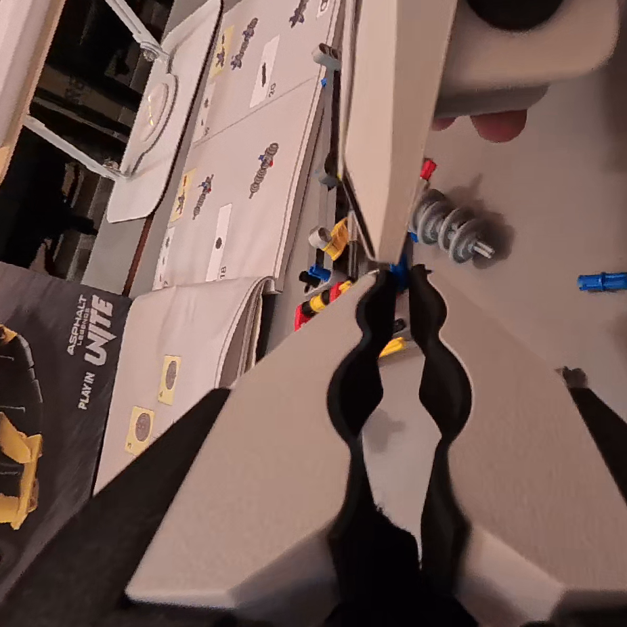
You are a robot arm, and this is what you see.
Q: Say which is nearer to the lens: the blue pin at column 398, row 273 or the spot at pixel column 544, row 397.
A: The spot at pixel column 544, row 397
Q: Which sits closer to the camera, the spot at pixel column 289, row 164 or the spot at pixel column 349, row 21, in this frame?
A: The spot at pixel column 349, row 21
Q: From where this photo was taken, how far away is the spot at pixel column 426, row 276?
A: Around 129 millimeters
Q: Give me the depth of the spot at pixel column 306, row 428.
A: Around 88 millimeters
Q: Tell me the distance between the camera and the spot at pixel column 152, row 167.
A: Around 573 millimeters
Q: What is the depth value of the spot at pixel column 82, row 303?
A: Around 488 millimeters
